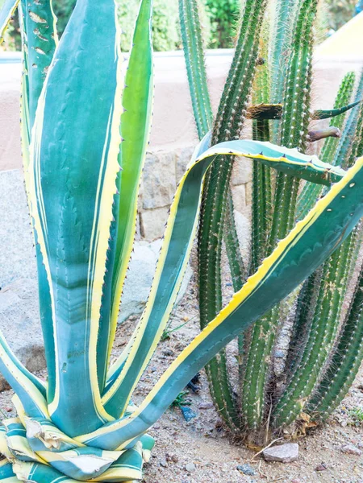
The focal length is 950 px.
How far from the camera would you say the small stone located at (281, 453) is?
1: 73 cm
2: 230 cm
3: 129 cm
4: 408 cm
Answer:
2
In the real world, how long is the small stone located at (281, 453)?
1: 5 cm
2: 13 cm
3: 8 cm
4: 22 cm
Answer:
3
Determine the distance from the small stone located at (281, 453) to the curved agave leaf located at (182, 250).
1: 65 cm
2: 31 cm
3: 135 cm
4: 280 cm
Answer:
1
